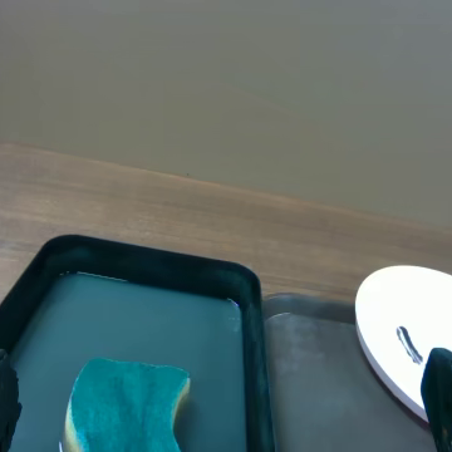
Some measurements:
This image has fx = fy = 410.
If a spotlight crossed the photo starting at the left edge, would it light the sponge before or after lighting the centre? Before.
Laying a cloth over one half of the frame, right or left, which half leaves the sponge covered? Left.
